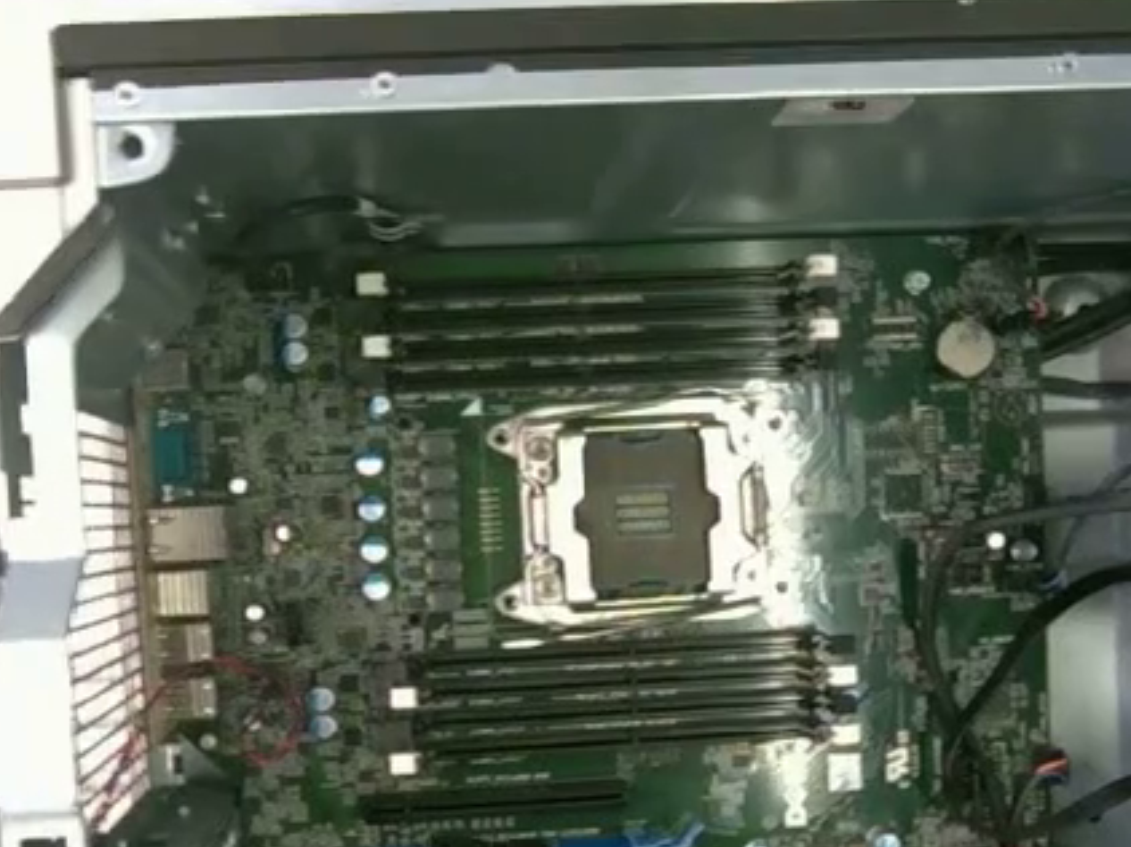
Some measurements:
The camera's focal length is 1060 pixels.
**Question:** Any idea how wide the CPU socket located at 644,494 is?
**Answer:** ~0.085 m.

